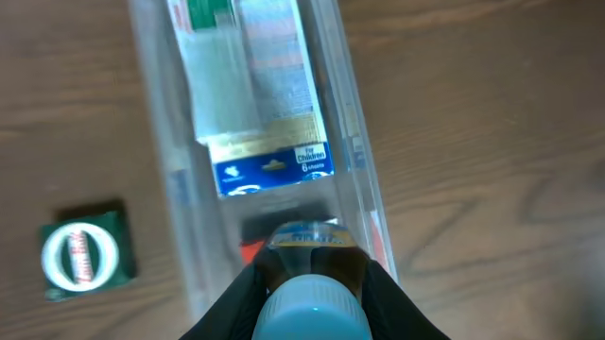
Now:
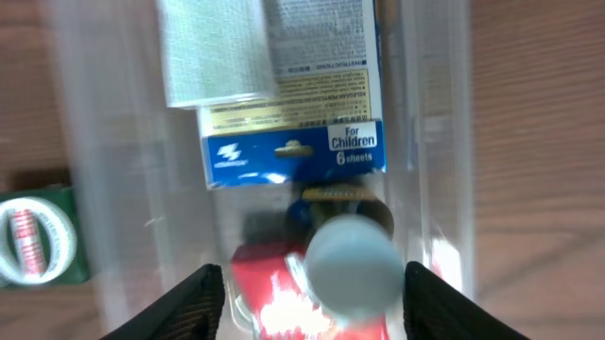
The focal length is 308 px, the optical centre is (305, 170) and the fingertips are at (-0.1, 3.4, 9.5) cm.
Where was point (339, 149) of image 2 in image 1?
[303, 162]
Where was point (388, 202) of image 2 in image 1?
[338, 194]
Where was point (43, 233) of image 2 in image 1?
[94, 249]
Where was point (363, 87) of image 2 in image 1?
[313, 123]
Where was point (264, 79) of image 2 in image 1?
[254, 121]
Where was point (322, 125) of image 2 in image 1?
[291, 148]
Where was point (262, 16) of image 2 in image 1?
[250, 83]
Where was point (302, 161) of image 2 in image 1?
[279, 173]
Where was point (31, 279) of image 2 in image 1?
[82, 286]
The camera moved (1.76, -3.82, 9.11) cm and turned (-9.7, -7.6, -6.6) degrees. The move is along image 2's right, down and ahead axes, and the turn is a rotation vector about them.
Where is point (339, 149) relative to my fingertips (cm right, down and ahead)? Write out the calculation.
In image 1: (303, 162)
Lens distortion: small
Without the rotation = (303, 162) rotated by (9.7, 7.6, 6.6) degrees = (348, 111)
Parallax in y = 111 - 149 = -38 px
Pixels from centre = 111 - 170 = -59 px
Depth = (focal length × move down - pixels from centre × move ahead) / parallax = (308 × (-3.82) - (-59) × 9.11) / (-38) = (-1176.56 - (-537.49)) / (-38) = -639.07 / (-38) = 16.8 cm
Right of the camera = (x - centre x) × depth / focal length = (339 - 305) × 16.8 / 308 = 1.9 cm
Down from the camera = (y - centre y) × depth / focal length = (149 - 170) × 16.8 / 308 = -1.1 cm
Offset = (right, down, depth) - fingertips = (1.9, -1.1, 16.8) - (-0.1, 3.4, 9.5) = (2.0, -4.5, 7.3) cm
If I closed now, would that point be between the fingertips? no
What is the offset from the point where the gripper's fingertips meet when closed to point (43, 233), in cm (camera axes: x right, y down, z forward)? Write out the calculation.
In image 1: (94, 249)
Lens distortion: small
Without the rotation = (94, 249) rotated by (9.7, 7.6, 6.6) degrees = (149, 171)
Parallax in x = 149 - 43 = 106 px
Pixels from centre = 149 - 305 = -156 px
Depth = (focal length × move right - pixels from centre × move ahead) / parallax = (308 × 1.76 - (-156) × 9.11) / 106 = (542.08 - (-1421.16)) / 106 = 1963.24 / 106 = 18.5 cm
Right of the camera ≈ -15.9 cm
Down from the camera ≈ 3.8 cm
Offset = (right, down, depth) - fingertips = (-15.9, 3.8, 18.5) - (-0.1, 3.4, 9.5) = (-15.8, 0.4, 9.0) cm
If I closed now, would that point be between the fingertips? no
